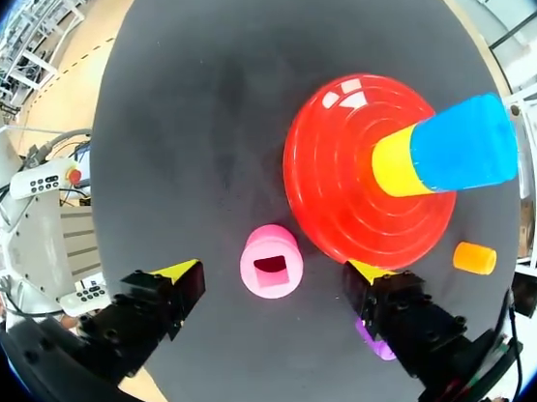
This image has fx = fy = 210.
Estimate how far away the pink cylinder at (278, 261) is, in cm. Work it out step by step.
Physical size ≈ 3.3 cm
Endpoints: (240, 261), (302, 261)
Size in the image = 302 - 240 = 62 px
Distance = focal length · physical size / size in the image = 210 · 3.3 / 62 = 11.2 cm
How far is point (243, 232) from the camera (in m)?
0.16
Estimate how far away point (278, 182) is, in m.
0.16
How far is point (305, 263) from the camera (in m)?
0.16
